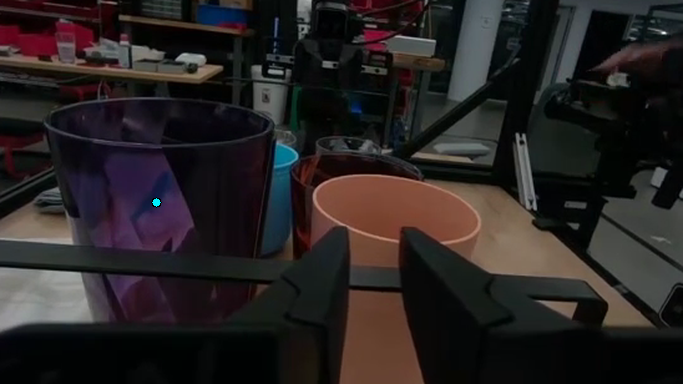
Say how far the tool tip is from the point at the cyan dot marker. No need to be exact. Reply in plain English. The point at the cyan dot marker is located 90 mm from the end effector's fingertips.
